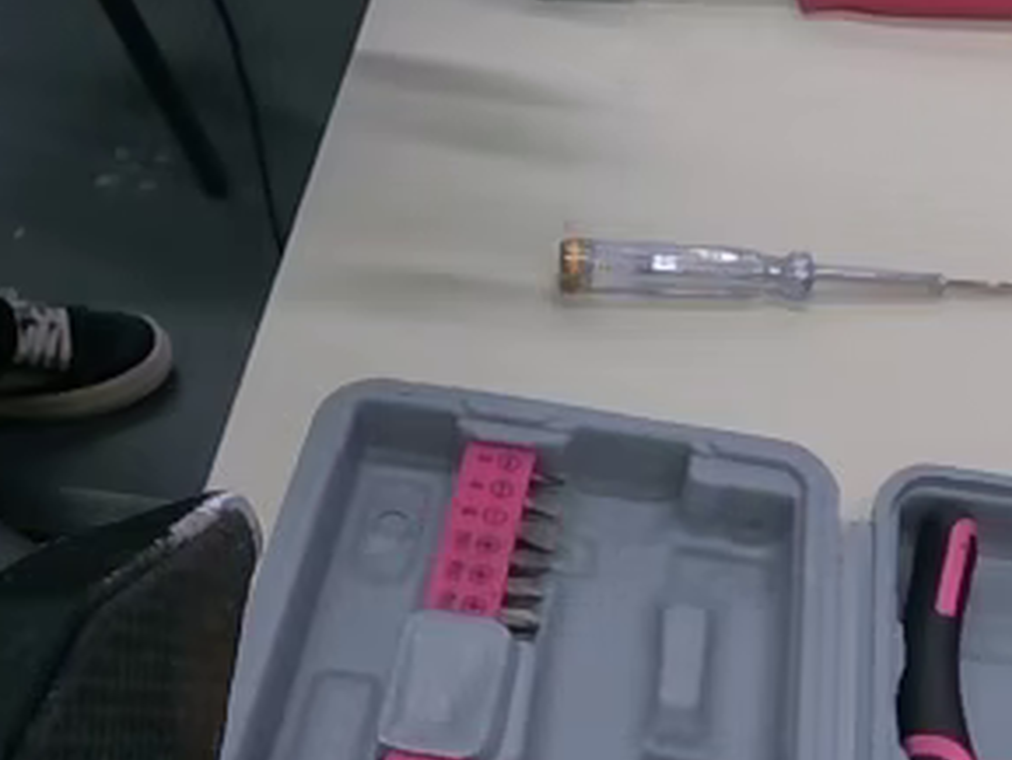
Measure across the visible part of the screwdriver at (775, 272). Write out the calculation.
Physical span ≈ 12.1 cm
Edge pixels: (558, 265), (1006, 281)
Span in pixels = √((1006 − 558)² + (281 − 265)²) = 448 px
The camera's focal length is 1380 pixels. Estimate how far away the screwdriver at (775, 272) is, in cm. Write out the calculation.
Distance = focal length × physical span / span in pixels = 1380 × 12.1 / 448 = 37.3 cm
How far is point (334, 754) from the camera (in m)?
0.274
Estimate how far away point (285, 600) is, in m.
0.273
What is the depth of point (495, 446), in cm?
30.7
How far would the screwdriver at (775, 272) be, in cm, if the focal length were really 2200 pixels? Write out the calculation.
Distance = focal length × physical span / span in pixels = 2200 × 12.1 / 448 = 59.4 cm
